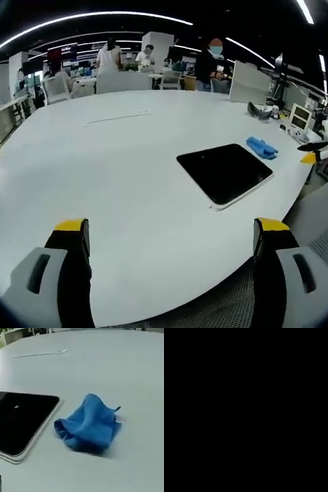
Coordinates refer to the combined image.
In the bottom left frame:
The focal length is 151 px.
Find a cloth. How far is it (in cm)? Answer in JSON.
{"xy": [89, 424], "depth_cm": 20.1}
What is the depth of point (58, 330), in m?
2.08
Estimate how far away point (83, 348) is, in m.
0.61
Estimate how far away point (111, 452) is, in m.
0.20
